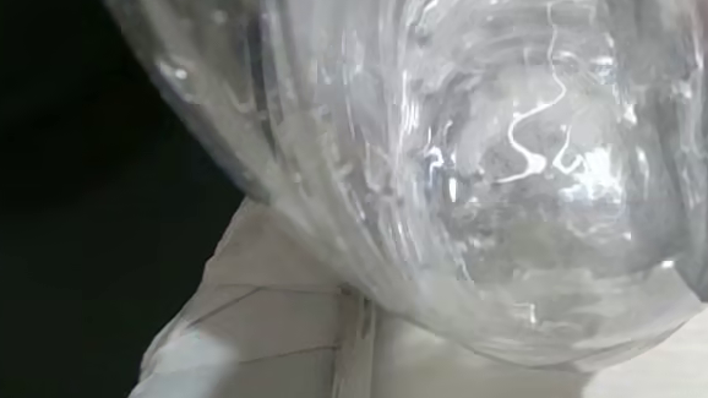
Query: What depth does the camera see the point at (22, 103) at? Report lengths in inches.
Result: 11 inches.
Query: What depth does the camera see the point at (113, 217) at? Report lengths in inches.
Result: 10 inches.
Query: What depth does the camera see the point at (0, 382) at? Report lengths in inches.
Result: 10 inches.
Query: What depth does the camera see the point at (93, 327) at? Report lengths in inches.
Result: 10 inches.
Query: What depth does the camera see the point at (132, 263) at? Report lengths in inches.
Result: 10 inches.
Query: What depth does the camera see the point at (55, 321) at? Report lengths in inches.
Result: 10 inches.
